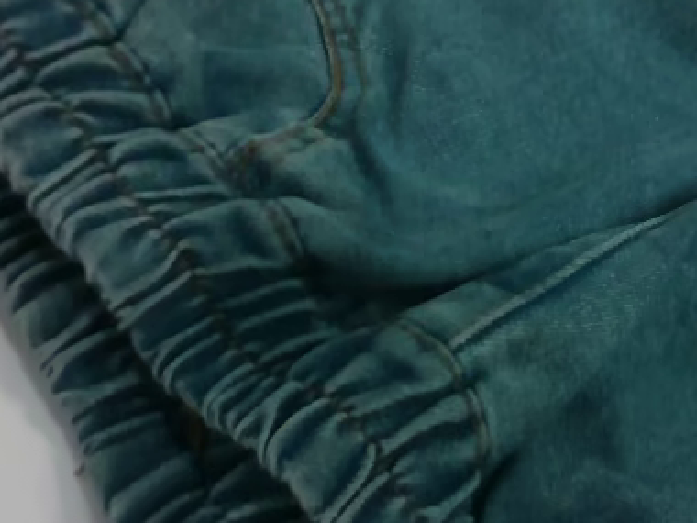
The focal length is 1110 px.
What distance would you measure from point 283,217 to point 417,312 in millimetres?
36

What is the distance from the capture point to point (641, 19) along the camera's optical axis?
355 mm

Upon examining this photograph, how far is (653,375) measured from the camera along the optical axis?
0.265m

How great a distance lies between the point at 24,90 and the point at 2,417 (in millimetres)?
69

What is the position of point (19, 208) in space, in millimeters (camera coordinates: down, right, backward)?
(-10, -66, -232)

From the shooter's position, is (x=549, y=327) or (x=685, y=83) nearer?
(x=549, y=327)

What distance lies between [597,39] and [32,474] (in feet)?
0.711

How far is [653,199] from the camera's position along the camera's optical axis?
30.1cm

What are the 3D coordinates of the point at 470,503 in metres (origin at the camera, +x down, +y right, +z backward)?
(0.050, 0.025, -0.227)

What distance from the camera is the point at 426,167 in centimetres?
28.1

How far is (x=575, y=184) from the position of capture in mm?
297

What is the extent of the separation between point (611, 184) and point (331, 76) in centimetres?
8.1

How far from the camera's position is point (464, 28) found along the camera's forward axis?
32.0 cm

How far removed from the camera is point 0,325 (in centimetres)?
22.2

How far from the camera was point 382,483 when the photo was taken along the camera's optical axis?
21.0 cm

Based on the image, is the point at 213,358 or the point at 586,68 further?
the point at 586,68

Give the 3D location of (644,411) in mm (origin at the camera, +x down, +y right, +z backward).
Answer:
(35, 69, -258)

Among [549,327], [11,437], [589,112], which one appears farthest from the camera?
[589,112]

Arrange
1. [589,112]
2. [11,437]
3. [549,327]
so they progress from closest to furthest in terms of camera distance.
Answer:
[11,437], [549,327], [589,112]

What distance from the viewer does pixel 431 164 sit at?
0.929ft

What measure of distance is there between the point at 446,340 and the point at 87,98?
0.092 meters

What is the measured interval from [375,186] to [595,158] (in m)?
0.075

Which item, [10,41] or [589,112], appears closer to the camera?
[10,41]
